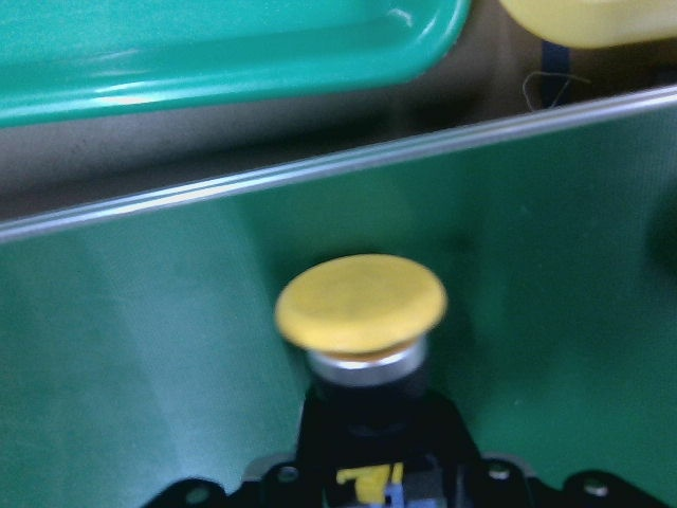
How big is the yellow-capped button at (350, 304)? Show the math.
Physical span: about 4.1 cm
Endpoints: (277, 304), (445, 304)
Span in the image = 445 - 277 = 168 px
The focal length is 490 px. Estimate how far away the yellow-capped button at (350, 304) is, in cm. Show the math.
Depth = focal length * physical span / span in the image = 490 * 4.1 / 168 = 12.0 cm
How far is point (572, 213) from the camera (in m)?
0.122
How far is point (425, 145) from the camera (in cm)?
11.9
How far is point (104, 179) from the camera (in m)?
0.191
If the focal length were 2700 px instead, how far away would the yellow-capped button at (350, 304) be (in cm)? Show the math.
Depth = focal length * physical span / span in the image = 2700 * 4.1 / 168 = 65.9 cm
